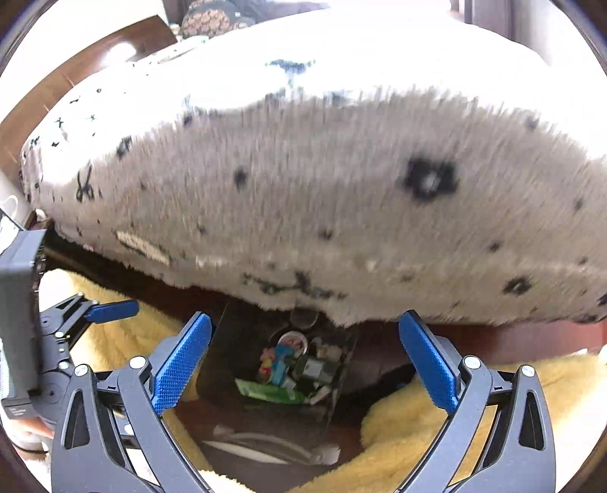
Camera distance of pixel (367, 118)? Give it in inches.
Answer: Looks like 3.8 inches.
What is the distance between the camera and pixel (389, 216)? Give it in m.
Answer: Approximately 0.116 metres.
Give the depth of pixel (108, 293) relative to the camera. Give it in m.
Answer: 0.269 metres, roughly.
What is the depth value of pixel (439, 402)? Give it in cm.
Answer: 6.2 centimetres or so.
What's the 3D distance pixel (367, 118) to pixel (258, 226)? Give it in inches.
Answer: About 3.6 inches apart.
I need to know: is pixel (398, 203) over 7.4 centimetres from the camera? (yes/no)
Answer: Yes
